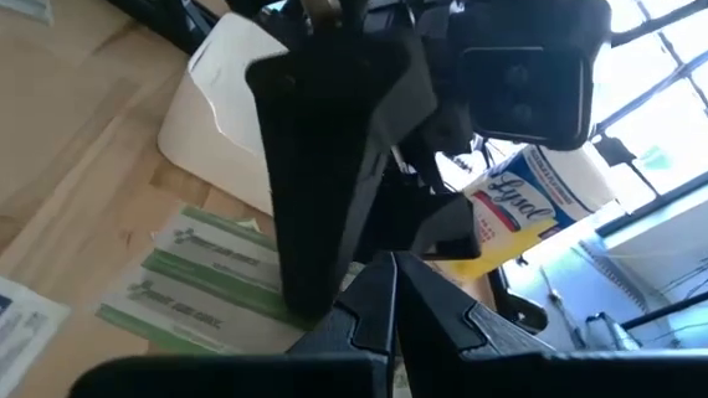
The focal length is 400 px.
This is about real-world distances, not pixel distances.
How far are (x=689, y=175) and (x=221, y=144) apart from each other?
5.003 meters

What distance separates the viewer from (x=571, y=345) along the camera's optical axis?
9.772 feet

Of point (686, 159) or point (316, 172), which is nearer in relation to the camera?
point (316, 172)

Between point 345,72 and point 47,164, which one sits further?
point 47,164

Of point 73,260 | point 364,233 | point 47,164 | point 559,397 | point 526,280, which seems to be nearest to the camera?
point 559,397

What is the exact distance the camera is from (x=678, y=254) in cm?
410.5

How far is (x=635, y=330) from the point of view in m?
3.724

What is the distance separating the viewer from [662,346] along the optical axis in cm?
375.8

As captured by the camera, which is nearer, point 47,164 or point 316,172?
point 316,172

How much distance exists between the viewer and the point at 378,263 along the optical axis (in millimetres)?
95

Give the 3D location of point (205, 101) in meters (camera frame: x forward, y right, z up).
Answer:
(0.279, -0.103, 0.068)

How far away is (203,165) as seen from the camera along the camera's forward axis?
31.8 cm

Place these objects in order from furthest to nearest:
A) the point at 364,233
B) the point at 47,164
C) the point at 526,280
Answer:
the point at 526,280, the point at 47,164, the point at 364,233

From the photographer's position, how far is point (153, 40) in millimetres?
399

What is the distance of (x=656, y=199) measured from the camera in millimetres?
4118

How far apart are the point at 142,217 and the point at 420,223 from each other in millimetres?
218

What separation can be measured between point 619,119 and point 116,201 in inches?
175.84

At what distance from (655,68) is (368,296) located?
4417 mm

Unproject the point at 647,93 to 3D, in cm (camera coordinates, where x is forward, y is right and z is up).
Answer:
(355.1, 266.2, 95.7)

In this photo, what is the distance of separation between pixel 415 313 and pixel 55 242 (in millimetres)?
247

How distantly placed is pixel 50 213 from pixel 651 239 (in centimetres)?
524.5

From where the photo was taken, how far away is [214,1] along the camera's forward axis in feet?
1.683

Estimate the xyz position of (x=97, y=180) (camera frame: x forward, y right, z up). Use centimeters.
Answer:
(27.7, -17.6, 1.3)
